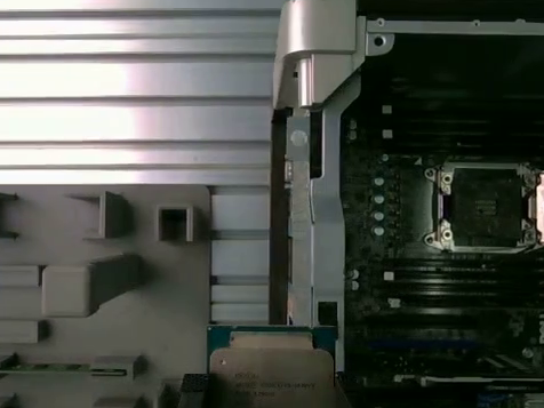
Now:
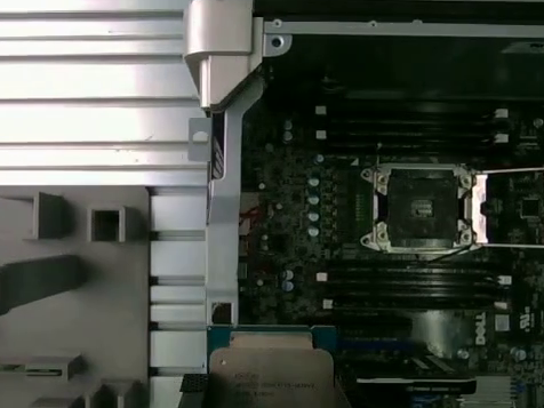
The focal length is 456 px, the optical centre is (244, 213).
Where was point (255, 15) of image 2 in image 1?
[359, 14]
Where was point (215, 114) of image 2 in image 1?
[313, 113]
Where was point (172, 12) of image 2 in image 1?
[233, 10]
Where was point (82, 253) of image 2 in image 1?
[143, 252]
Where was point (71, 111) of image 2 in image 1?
[130, 110]
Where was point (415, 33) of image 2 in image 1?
[515, 32]
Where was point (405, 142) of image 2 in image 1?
[468, 141]
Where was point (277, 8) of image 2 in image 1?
[379, 7]
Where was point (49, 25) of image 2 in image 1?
[108, 24]
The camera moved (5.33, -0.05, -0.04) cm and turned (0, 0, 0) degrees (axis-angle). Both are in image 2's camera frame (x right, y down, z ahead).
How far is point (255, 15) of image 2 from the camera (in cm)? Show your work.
Match in image 1: (359, 14)
Lens distortion: small
Corrected for the turn = (359, 14) rotated by (0, 0, 0) degrees = (359, 14)
Disparity in x = 359 − 255 = 104 px
Pixels from centre = 359 − 244 = 115 px
Depth = (focal length × move right − pixels from centre × move ahead) / disparity = (456 × 5.33 − 115 × (-0.04)) / 104 = (2430.48 − (-4.6)) / 104 = 2435.08 / 104 = 23.4 cm
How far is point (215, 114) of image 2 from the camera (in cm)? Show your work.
Match in image 1: (313, 113)
Lens distortion: small
Corrected for the turn = (313, 113) rotated by (0, 0, 0) degrees = (313, 113)
Disparity in x = 313 − 215 = 98 px
Pixels from centre = 313 − 244 = 69 px
Depth = (focal length × move right − pixels from centre × move ahead) / disparity = (456 × 5.33 − 69 × (-0.04)) / 98 = (2430.48 − (-2.76)) / 98 = 2433.24 / 98 = 24.8 cm
